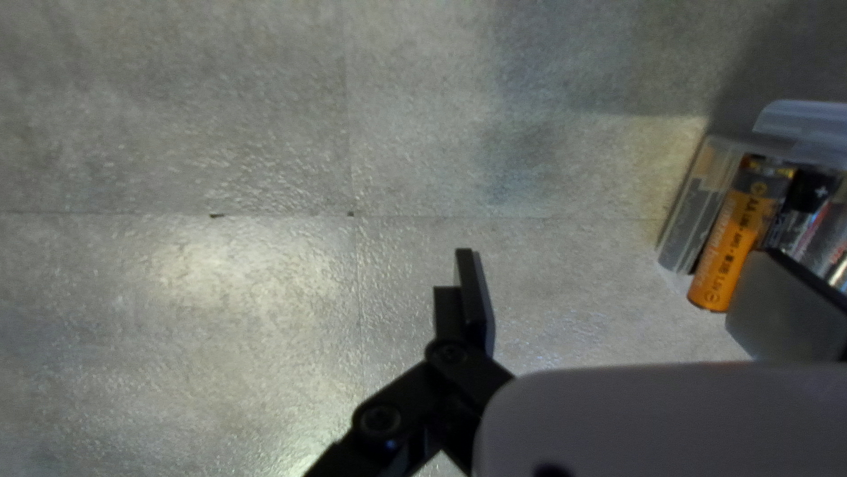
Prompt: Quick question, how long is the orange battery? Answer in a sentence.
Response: It measures roughly 5.4 cm.

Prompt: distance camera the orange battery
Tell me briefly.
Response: Maybe 15.0 cm.

